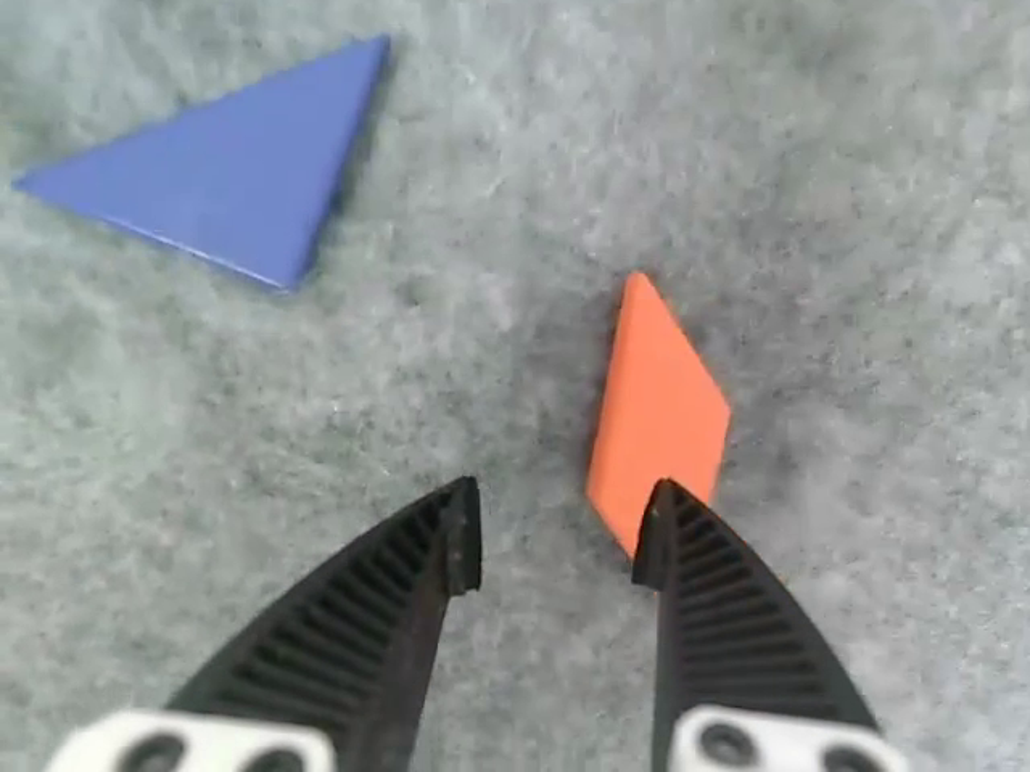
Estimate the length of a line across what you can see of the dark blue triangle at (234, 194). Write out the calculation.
True span ≈ 3.3 cm
Edge pixels: (199, 106), (271, 286)
Span in pixels = √((271 - 199)² + (286 - 106)²) = 194 px
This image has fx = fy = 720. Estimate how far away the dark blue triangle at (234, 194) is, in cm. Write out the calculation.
Distance from the camera = focal length × true span / span in pixels = 720 × 3.3 / 194 = 12.2 cm
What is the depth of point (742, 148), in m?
0.151
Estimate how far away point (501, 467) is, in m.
0.155
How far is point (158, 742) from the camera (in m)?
0.071
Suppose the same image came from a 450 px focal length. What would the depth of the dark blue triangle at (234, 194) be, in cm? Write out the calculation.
Distance from the camera = focal length × true span / span in pixels = 450 × 3.3 / 194 = 7.7 cm
